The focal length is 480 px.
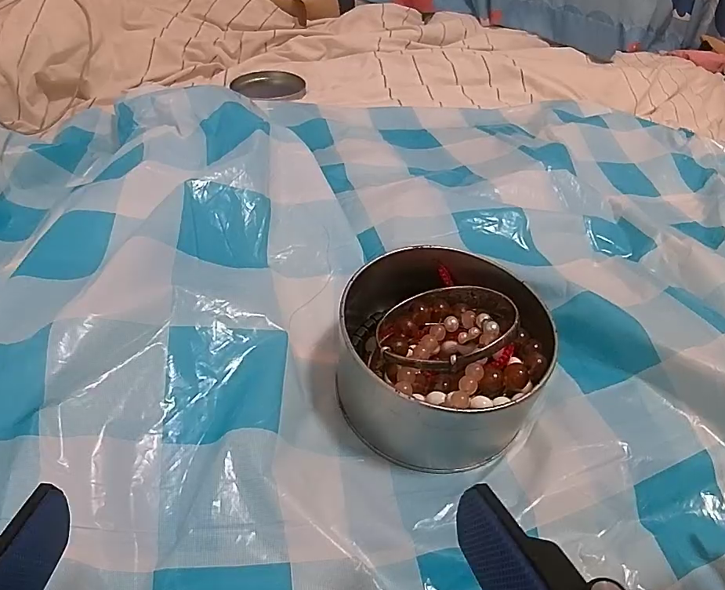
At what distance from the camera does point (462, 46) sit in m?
0.774

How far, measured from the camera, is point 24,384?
0.163m

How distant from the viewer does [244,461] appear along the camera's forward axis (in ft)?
0.586

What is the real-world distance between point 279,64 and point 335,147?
1.062ft

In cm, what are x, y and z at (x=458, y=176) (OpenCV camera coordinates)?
(8.3, -10.0, 39.9)

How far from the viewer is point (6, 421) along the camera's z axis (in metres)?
0.153

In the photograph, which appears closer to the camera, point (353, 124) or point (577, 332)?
point (577, 332)

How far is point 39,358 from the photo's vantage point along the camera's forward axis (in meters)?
0.169

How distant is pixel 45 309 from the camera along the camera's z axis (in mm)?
194

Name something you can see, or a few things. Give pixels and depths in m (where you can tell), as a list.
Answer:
- blue-and-white checked plastic sheet (123, 345): 0.192 m
- bed (498, 71): 0.666 m
- round metal tin (444, 424): 0.179 m
- metal bangle (451, 336)
- round metal lid (267, 84): 0.599 m

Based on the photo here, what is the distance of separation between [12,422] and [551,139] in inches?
19.60

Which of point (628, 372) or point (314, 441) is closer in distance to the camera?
point (314, 441)

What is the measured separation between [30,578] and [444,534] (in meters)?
0.152

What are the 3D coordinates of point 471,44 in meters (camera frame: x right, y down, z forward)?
(0.217, -0.453, 0.783)

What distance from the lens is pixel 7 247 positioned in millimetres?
299

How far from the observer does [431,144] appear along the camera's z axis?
473mm

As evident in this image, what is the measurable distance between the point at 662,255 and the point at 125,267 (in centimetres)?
35.6

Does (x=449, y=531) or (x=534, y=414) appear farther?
(x=534, y=414)
